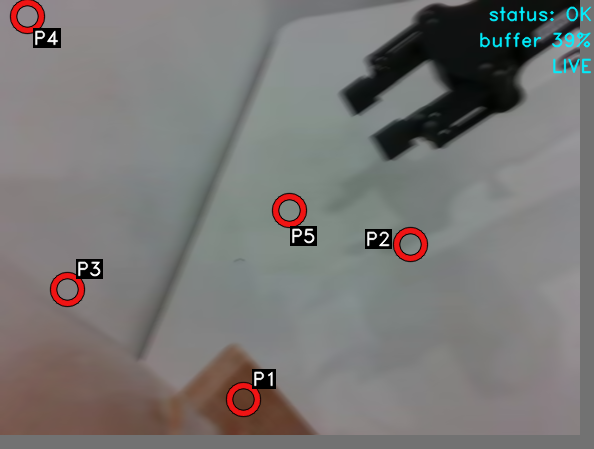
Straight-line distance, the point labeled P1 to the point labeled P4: 28 centimetres.
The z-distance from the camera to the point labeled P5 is 45 centimetres.
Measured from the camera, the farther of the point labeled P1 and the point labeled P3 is the point labeled P3.
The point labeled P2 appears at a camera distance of 39 centimetres.
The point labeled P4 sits 36 centimetres from the camera.
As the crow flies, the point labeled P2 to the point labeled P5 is 11 centimetres.
